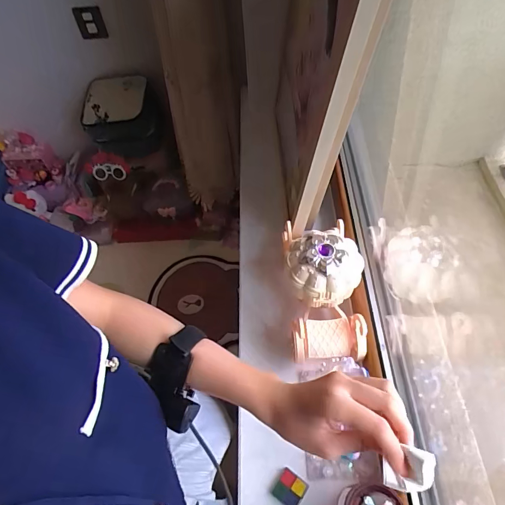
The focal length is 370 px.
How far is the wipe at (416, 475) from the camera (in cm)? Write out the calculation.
Edges: (382, 468), (435, 468)
Physical span ~ 3.8 cm
Span in the image = 435 - 382 = 53 px
Depth = focal length * physical span / span in the image = 370 * 3.8 / 53 = 26.5 cm
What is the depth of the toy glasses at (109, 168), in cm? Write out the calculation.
Edges: (83, 166), (130, 166)
Physical span ~ 16.7 cm
Span in the image = 130 - 83 = 47 px
Depth = focal length * physical span / span in the image = 370 * 16.7 / 47 = 131.5 cm
